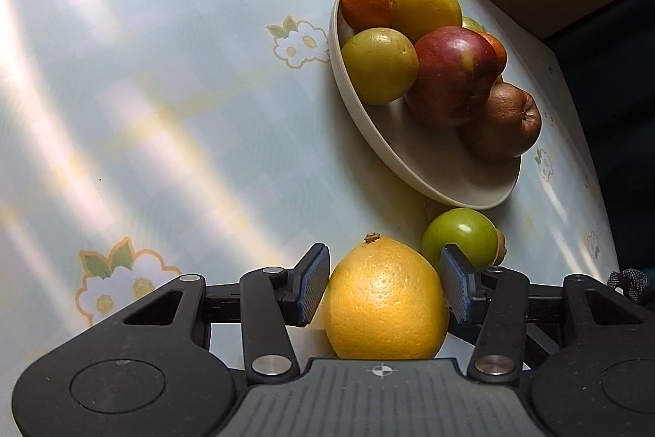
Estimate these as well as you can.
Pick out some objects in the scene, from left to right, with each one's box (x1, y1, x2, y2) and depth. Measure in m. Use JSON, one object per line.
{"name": "yellow lemon", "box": [323, 234, 448, 360], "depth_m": 0.129}
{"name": "green fruit", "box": [341, 27, 418, 105], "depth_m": 0.206}
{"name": "green fruit", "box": [421, 208, 502, 269], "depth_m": 0.205}
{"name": "brown round fruit", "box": [457, 83, 542, 162], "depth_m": 0.262}

